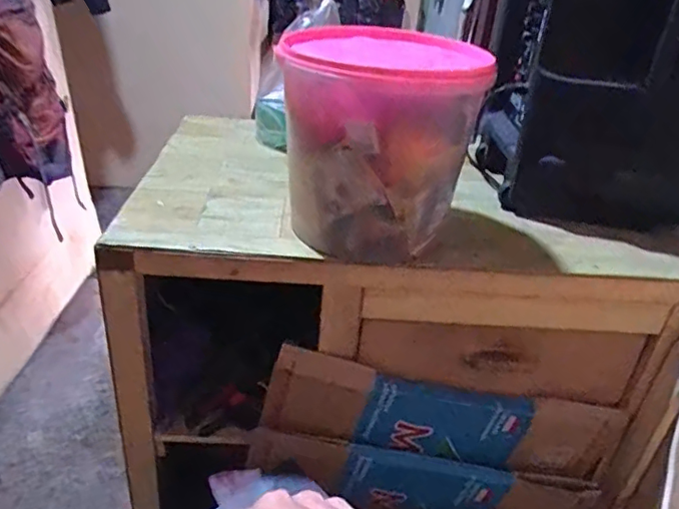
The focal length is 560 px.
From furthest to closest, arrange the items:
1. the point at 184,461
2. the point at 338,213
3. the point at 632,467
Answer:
the point at 184,461 > the point at 632,467 > the point at 338,213

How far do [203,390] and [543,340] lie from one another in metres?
0.524

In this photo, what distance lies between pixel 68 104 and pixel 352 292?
1937mm

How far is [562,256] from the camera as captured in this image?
77.9 centimetres

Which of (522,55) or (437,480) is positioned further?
(522,55)

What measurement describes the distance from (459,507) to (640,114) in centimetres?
63.1

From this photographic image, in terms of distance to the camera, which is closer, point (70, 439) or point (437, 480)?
point (437, 480)

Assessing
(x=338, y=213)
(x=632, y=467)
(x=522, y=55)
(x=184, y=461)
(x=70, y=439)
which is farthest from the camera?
(x=70, y=439)

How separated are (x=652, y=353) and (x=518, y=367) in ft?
0.642

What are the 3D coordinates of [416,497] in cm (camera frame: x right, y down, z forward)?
(11.5, 36.4, 84.6)

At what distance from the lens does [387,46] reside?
821 millimetres

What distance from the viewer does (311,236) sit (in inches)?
28.61

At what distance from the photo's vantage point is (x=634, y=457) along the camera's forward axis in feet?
2.792

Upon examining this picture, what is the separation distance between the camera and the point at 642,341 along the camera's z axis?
0.809m

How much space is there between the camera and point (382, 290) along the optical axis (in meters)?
0.741

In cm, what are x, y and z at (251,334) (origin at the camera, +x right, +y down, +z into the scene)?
(-13.2, 12.0, 85.0)

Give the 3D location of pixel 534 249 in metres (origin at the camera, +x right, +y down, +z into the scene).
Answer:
(0.269, -0.006, 0.781)

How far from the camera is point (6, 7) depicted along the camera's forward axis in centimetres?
170.1

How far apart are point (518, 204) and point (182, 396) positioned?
2.032ft

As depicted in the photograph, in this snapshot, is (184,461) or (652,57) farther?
(184,461)

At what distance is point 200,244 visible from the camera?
713 mm

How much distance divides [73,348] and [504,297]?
1.778m

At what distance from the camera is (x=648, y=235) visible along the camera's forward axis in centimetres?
88.1
